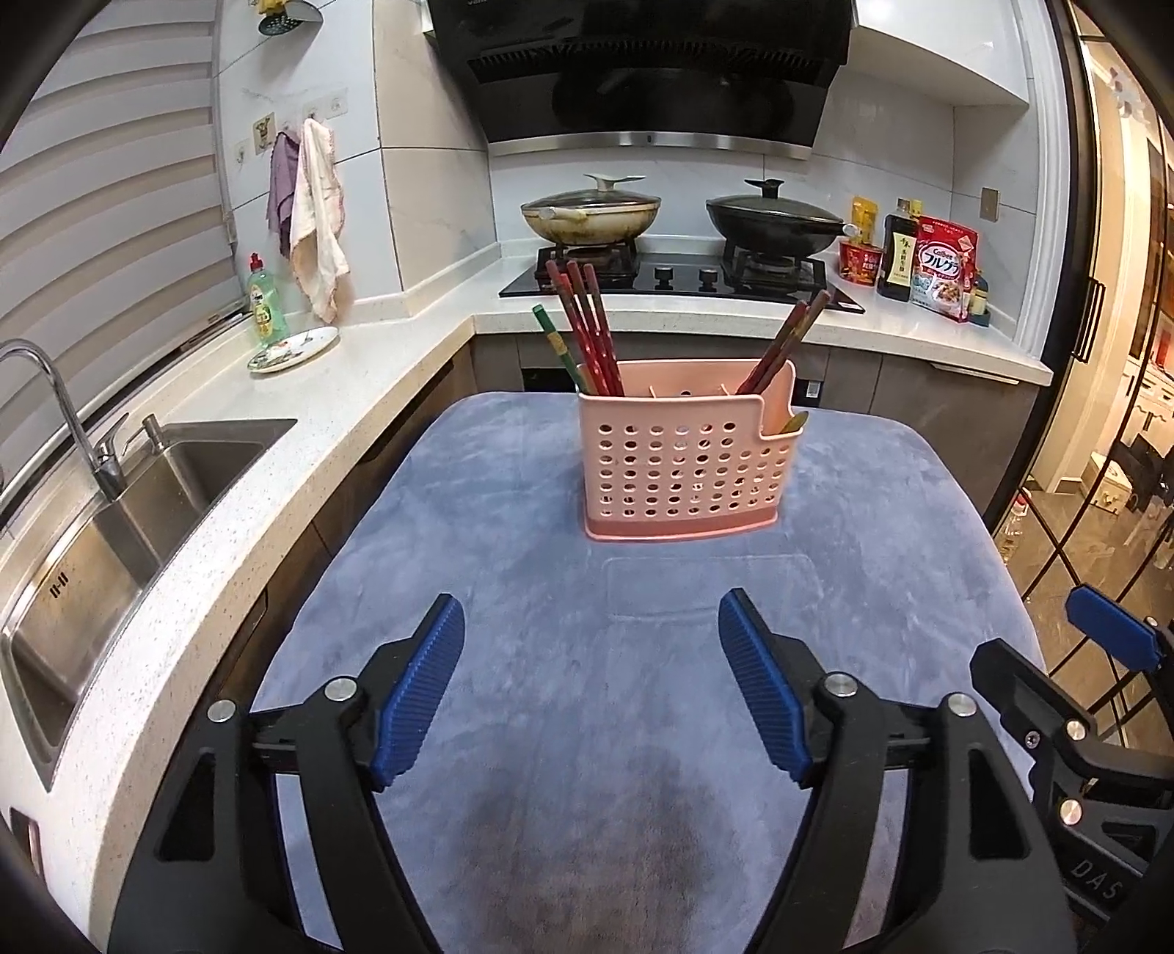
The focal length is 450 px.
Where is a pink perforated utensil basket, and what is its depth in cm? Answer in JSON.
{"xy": [682, 459], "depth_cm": 35.0}
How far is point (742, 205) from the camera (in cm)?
78.1
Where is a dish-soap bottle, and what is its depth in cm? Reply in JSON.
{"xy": [263, 293], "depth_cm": 74.0}
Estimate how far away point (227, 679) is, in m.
0.271
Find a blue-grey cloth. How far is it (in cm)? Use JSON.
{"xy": [593, 793], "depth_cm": 22.8}
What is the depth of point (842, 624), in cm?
31.2
